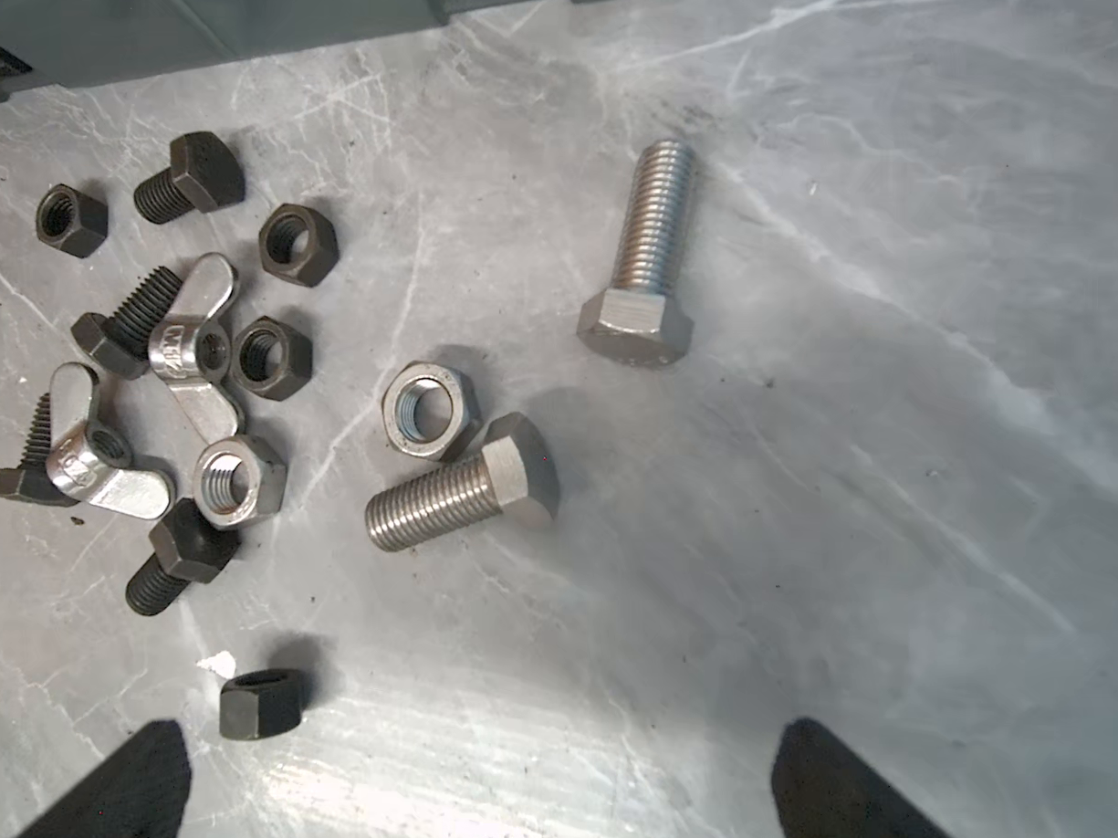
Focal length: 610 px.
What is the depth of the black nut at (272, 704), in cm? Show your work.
Physical span ~ 2.2 cm
Endpoints: (219, 704), (307, 704)
Apparent span = 307 - 219 = 88 px
Depth = focal length * physical span / apparent span = 610 * 2.2 / 88 = 15.2 cm
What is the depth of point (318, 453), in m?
0.18
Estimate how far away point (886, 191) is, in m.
0.15
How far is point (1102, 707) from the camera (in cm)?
12.4
